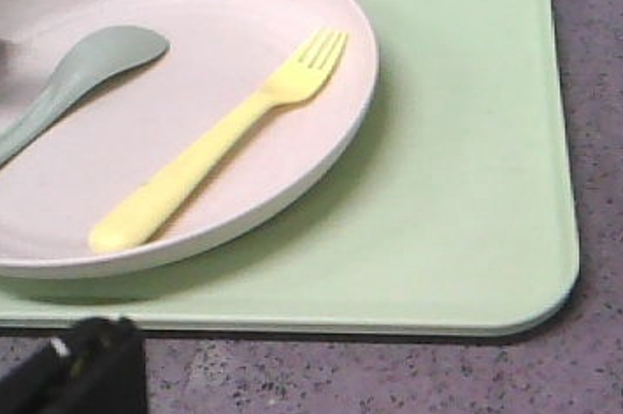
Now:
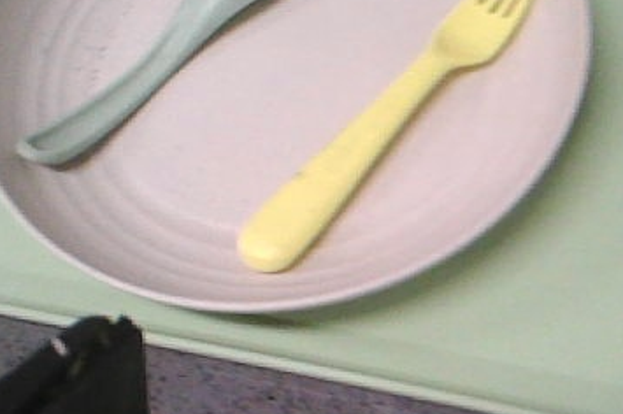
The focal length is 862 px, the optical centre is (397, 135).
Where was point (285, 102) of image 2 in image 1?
[136, 145]
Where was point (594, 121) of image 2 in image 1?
[392, 134]
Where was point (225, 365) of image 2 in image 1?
hidden
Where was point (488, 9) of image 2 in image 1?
[307, 65]
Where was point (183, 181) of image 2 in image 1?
[44, 208]
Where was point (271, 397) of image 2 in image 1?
hidden
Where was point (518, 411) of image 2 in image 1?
[326, 327]
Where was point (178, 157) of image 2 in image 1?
[40, 191]
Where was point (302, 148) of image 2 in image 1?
[150, 174]
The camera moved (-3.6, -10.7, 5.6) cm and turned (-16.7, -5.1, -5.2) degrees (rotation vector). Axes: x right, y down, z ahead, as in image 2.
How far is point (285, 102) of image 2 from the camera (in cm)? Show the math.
In image 1: (136, 145)
Lens distortion: small
Without the rotation = (136, 145) rotated by (16.7, 5.1, 5.2) degrees = (221, -131)
Parallax in y = -131 - 102 = -233 px
Pixels from centre = -131 - 135 = -266 px
Depth = (focal length * move down - pixels from centre * move ahead) / parallax = (862 * (-10.7) - (-266) * 5.6) / (-233) = (-9223.4 - (-1489.6)) / (-233) = -7733.8 / (-233) = 33.2 cm
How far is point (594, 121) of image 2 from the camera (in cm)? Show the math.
In image 1: (392, 134)
Lens distortion: small
Without the rotation = (392, 134) rotated by (16.7, 5.1, 5.2) degrees = (483, -122)
Parallax in y = -122 - 121 = -243 px
Pixels from centre = -122 - 135 = -257 px
Depth = (focal length * move down - pixels from centre * move ahead) / parallax = (862 * (-10.7) - (-257) * 5.6) / (-243) = (-9223.4 - (-1439.2)) / (-243) = -7784.2 / (-243) = 32.0 cm
